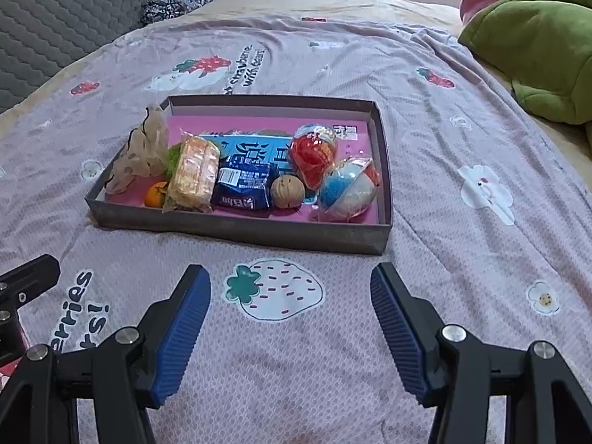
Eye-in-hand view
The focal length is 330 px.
> Dragging a cursor across the photo from the left edge to the right edge, which would it pass first, the walnut or the cracker pack at pixel x=192, y=173?
The cracker pack.
> After a horizontal mirror of the image, is the cracker pack at pixel x=192, y=173 found to the right or left of the red ball at pixel x=312, y=154?
Right.
> If a robot sorting these two by position mixed up its rule and ordered them left-to-right instead of right-to-left, which comes first, the blue-white ball at pixel x=347, y=189 or the blue snack pack at pixel x=243, y=186?
The blue snack pack.
